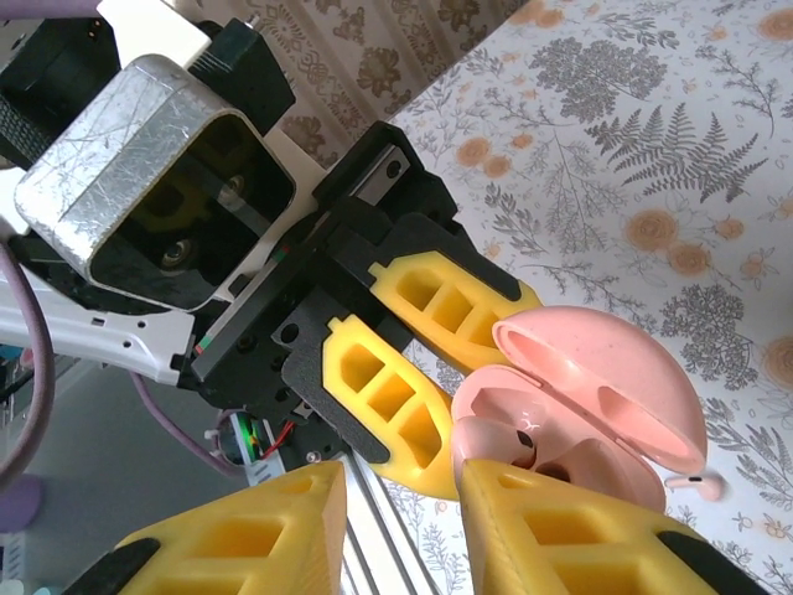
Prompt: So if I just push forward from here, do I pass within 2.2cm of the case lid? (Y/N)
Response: N

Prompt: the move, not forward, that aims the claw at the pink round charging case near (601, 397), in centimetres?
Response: right 4.0, then up 1.2

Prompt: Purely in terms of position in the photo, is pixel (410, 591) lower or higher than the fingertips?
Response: lower

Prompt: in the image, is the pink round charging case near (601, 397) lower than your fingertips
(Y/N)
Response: N

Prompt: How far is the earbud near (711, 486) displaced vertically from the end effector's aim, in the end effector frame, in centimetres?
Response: down 18.0

